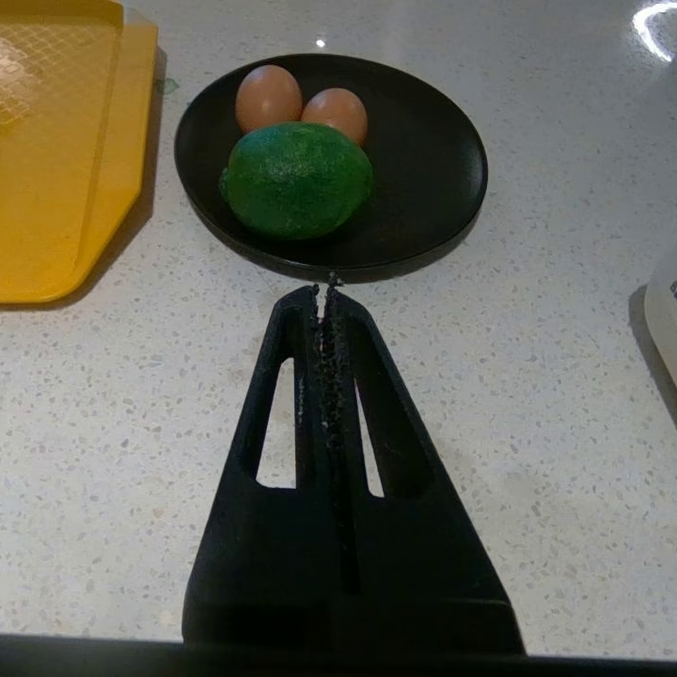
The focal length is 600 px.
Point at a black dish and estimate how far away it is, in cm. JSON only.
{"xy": [414, 217], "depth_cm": 37.2}
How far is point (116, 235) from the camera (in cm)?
36.5
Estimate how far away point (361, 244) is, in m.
0.358
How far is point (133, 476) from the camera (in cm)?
29.0
